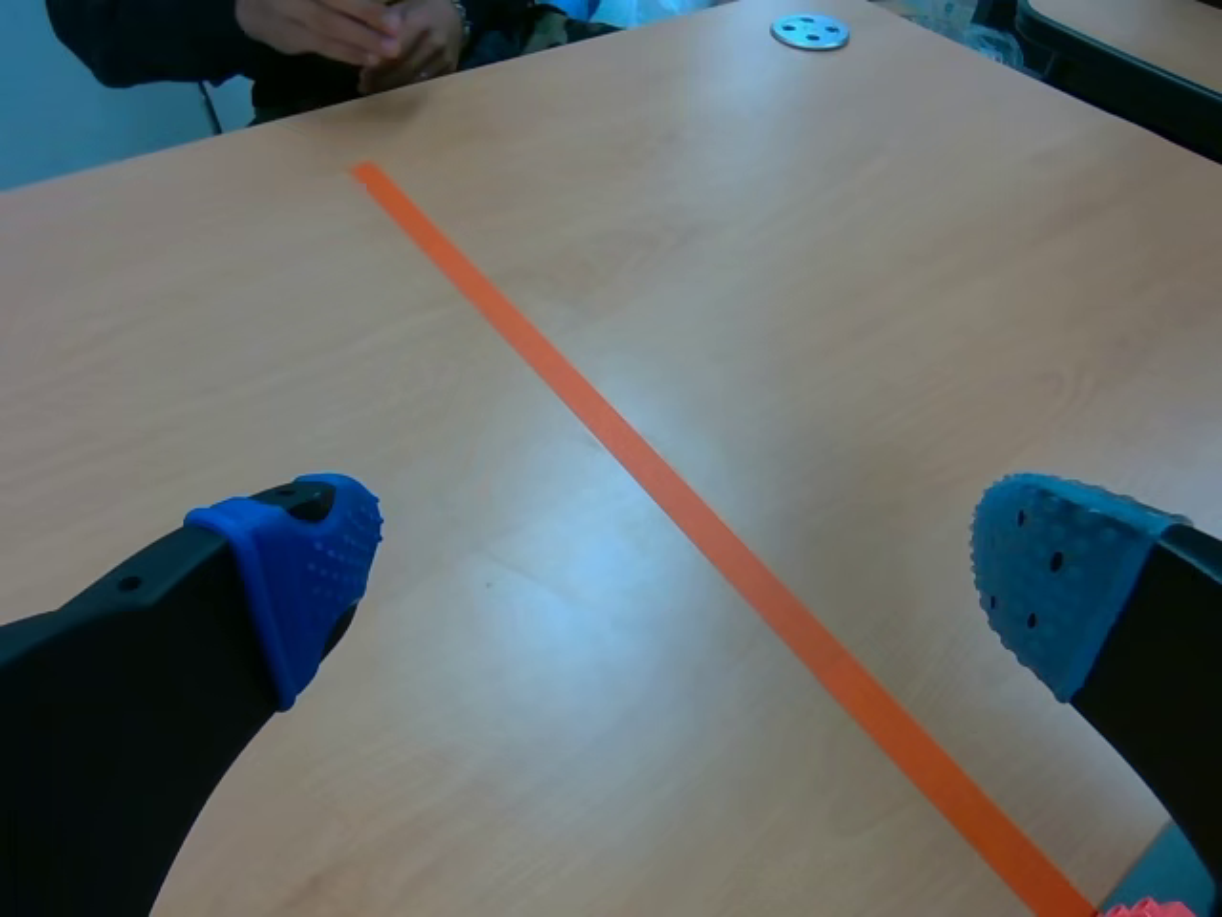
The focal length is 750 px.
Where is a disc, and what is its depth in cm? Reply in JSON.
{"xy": [810, 31], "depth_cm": 68.7}
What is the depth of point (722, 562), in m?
0.349
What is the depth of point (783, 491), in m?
0.375
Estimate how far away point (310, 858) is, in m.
0.269
